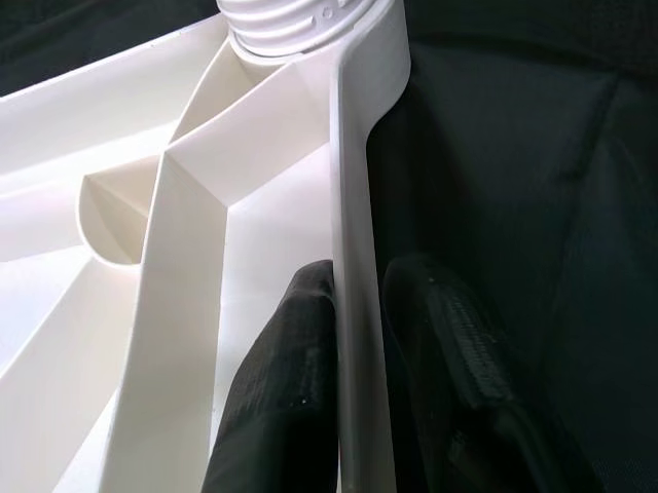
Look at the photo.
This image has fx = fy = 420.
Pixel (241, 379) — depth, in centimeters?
About 6.5 cm from the camera.
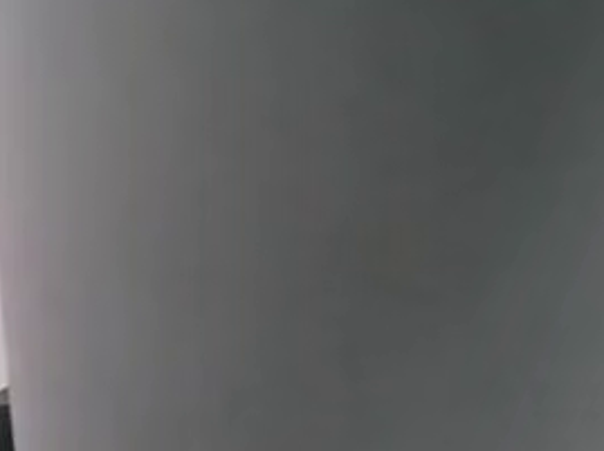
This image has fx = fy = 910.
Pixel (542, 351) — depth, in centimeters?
About 5.2 cm from the camera.
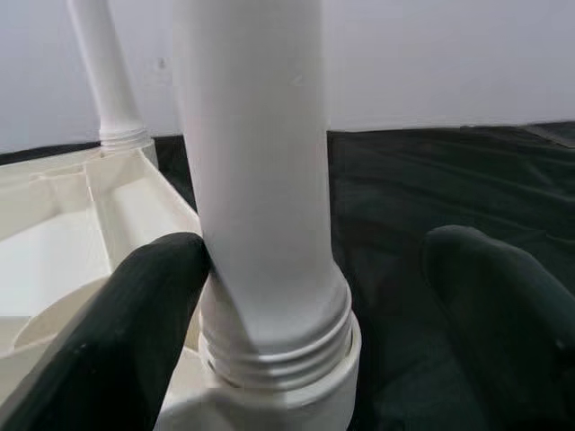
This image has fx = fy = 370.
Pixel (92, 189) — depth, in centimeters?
About 31.5 cm from the camera.
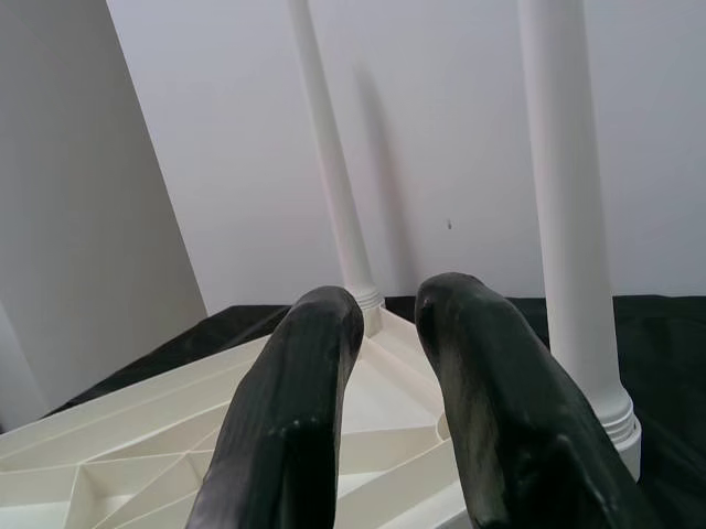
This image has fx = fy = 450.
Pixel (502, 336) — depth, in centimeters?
About 6.9 cm from the camera.
